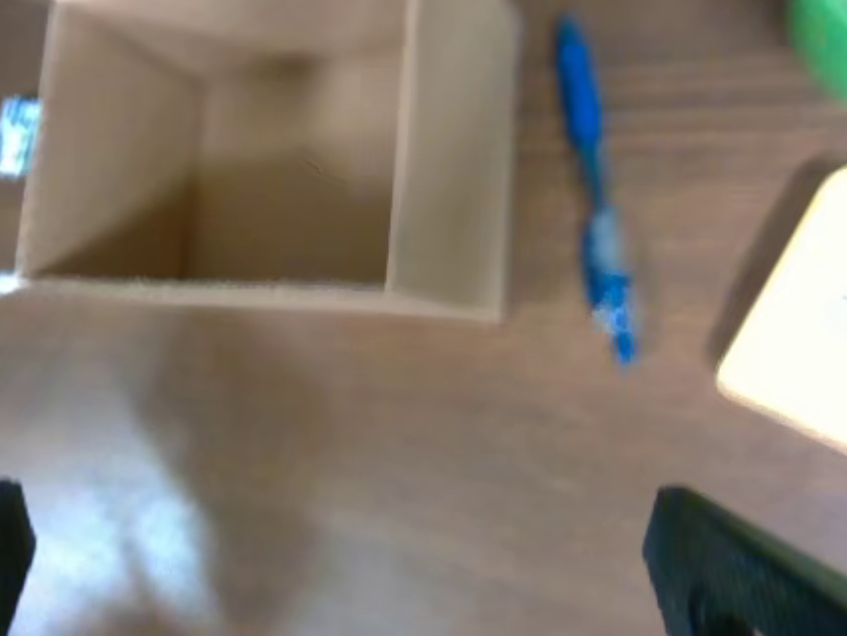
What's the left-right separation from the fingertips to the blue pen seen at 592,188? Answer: 9.9cm right.
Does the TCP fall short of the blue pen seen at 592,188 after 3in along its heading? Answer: yes
